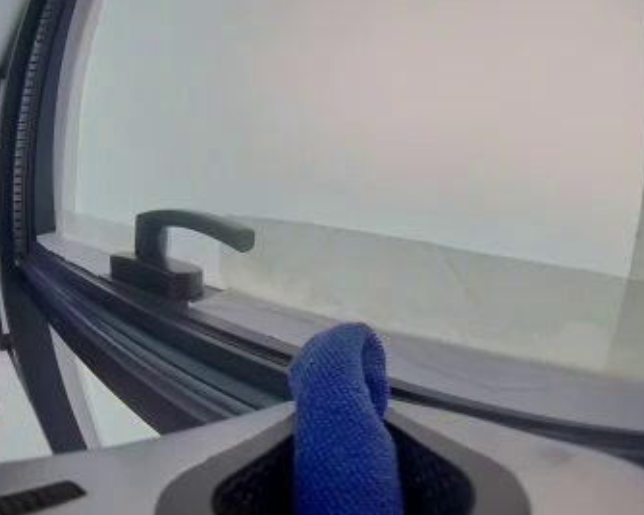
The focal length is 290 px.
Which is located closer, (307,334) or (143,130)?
(307,334)

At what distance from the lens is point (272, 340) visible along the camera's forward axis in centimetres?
15.6

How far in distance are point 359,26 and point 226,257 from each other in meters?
0.183

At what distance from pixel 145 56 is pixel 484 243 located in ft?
1.219

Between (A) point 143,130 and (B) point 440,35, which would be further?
(A) point 143,130

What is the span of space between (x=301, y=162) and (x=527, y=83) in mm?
132

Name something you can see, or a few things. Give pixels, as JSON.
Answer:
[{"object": "cloth", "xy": [346, 463]}]

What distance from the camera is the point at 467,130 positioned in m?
0.127

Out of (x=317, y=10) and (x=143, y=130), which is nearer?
(x=317, y=10)

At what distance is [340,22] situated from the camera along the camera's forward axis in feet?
0.495

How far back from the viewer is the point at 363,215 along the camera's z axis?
16.1cm

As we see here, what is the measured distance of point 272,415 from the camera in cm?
9.2

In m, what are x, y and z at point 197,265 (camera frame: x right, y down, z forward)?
(-0.105, 0.006, 0.238)

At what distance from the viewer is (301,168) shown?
17.7 centimetres

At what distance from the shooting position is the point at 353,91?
0.502 feet

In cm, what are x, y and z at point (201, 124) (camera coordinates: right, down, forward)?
(-9.9, -10.8, 21.9)

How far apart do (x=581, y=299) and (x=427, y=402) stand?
91mm

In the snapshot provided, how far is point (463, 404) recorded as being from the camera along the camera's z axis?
10.3 centimetres
